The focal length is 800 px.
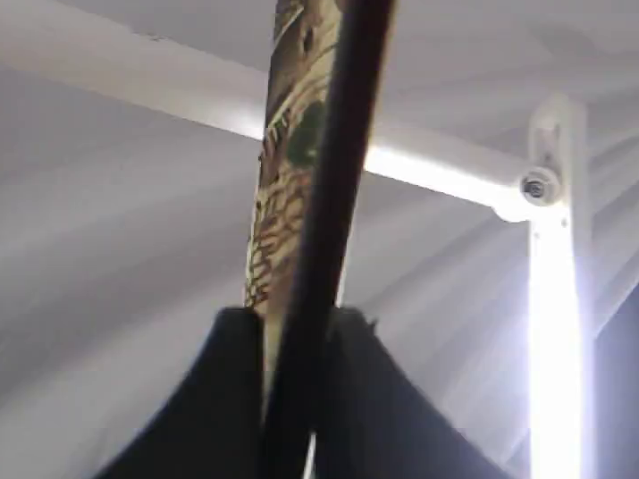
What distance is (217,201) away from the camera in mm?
1182

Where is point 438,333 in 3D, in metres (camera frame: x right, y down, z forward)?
(0.188, 0.149, 1.315)

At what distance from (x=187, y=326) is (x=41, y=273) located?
0.763ft

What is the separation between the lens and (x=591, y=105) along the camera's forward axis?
124.3cm

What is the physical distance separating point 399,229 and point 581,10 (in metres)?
0.41

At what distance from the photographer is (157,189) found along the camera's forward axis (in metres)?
1.16

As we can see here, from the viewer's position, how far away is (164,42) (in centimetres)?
33.7

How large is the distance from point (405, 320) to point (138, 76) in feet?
3.32

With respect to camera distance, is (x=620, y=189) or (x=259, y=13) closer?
(x=259, y=13)

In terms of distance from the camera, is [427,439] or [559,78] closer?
[427,439]

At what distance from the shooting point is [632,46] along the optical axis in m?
1.19

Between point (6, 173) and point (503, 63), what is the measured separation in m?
0.73

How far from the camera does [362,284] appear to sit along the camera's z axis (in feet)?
4.17

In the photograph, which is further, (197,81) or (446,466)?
(197,81)

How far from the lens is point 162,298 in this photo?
1219mm

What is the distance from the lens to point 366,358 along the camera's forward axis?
0.330 ft

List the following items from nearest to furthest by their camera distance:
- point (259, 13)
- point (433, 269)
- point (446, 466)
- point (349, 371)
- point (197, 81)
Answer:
point (446, 466), point (349, 371), point (197, 81), point (259, 13), point (433, 269)

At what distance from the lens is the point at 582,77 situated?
120.8 centimetres

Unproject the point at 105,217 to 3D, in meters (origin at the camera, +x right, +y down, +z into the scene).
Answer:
(-0.310, -0.031, 1.155)

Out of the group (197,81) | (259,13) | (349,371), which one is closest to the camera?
(349,371)

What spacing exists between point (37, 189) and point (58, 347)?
25.0cm

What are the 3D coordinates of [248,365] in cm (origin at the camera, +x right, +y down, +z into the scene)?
(-0.9, 1.5, 9.8)

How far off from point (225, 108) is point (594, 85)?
1.00 meters
